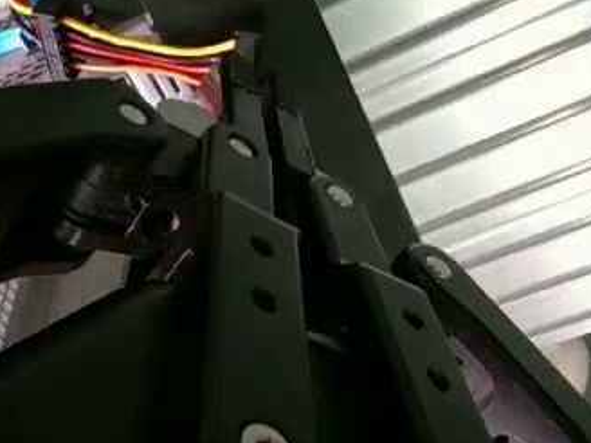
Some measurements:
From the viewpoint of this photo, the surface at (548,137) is 41.1 centimeters away.
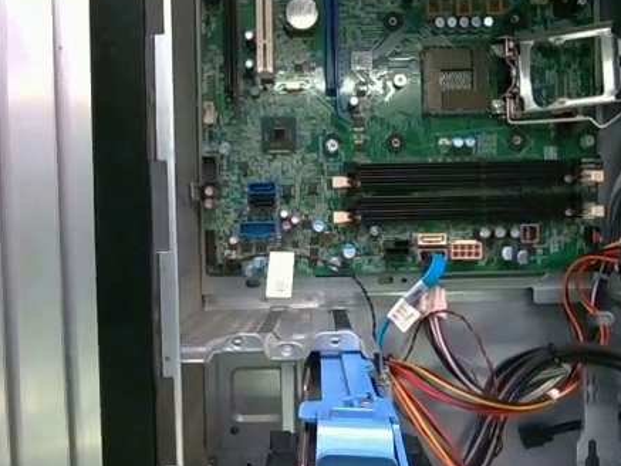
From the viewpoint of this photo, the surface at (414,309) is 29.7 centimeters away.
